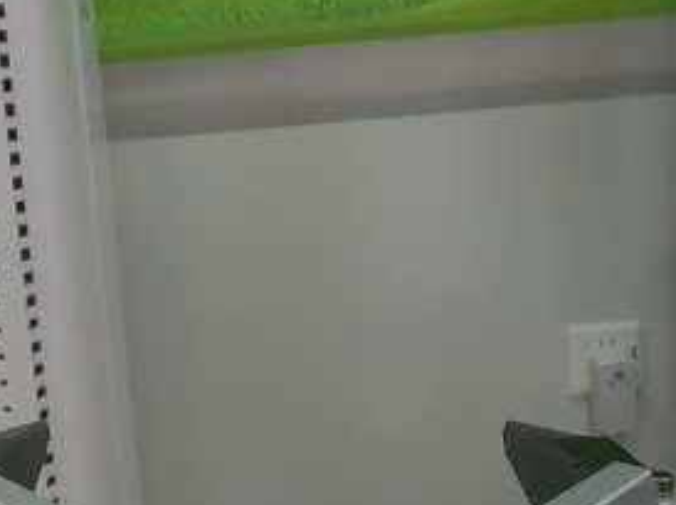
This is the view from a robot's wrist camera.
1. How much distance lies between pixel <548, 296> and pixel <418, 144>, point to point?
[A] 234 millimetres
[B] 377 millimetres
[A]
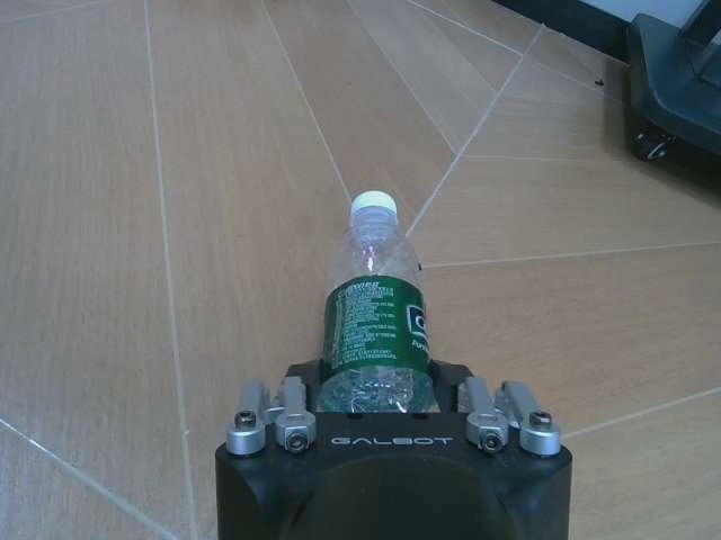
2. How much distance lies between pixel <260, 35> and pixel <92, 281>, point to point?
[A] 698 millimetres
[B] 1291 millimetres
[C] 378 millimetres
[C]
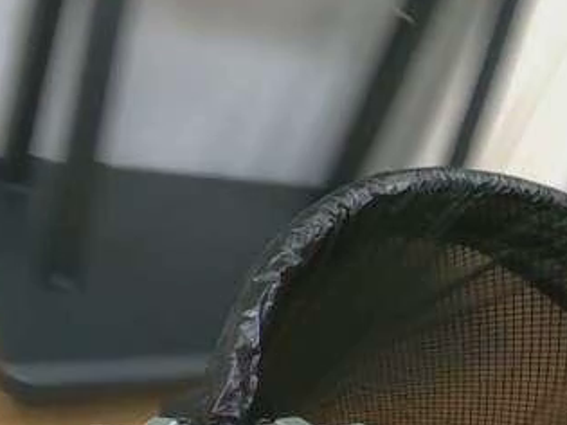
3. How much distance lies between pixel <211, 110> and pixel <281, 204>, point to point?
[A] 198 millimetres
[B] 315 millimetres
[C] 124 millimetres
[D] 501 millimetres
[A]
